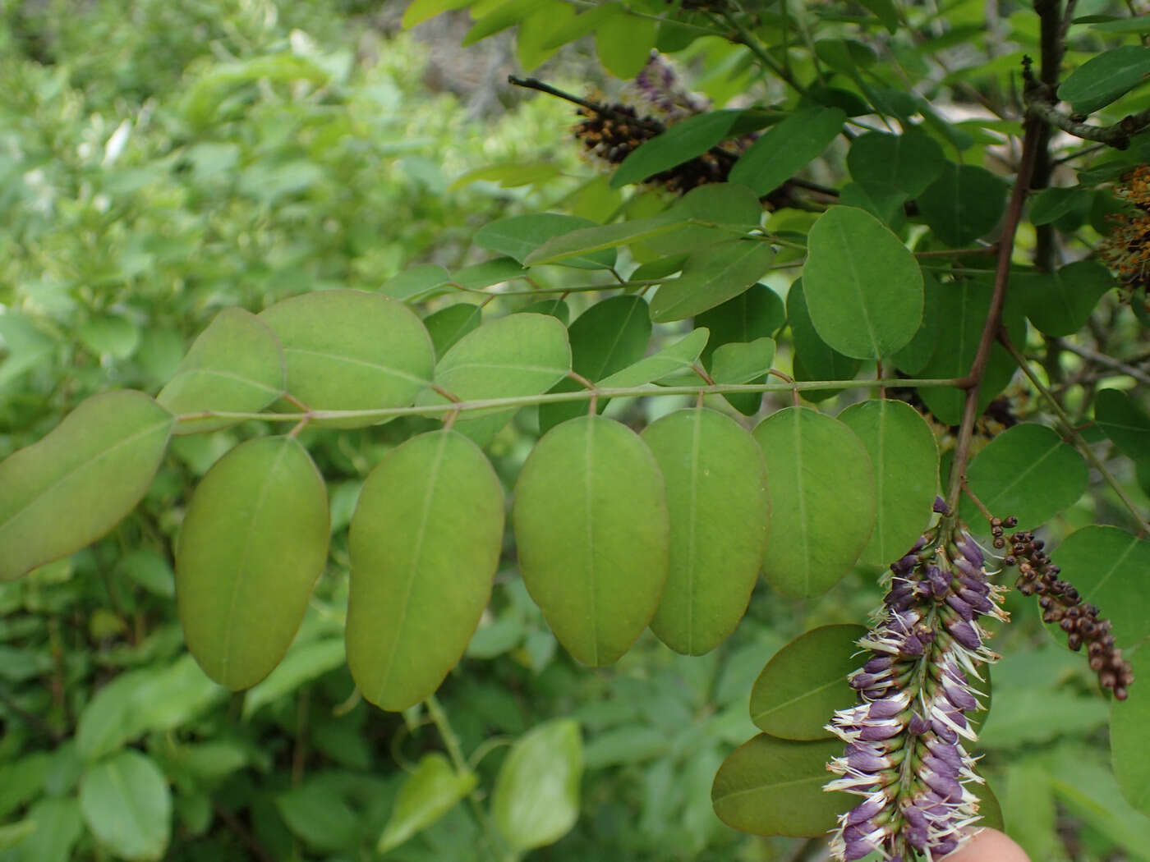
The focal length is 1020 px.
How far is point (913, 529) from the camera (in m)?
0.142
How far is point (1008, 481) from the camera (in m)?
0.167
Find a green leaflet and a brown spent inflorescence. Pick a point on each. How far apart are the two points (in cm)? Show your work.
Green leaflet: at (420, 565), depth ≈ 12.9 cm
Brown spent inflorescence: at (1067, 611), depth ≈ 13.2 cm
Difference in the image plane ≈ 8.4 cm
Depth difference = 13.2 - 12.9 = 0.3 cm
Straight-line distance = √(difference in the image plane² + depth difference²) = √(8.4² + 0.3²) = 8.4 cm
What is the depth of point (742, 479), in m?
0.135
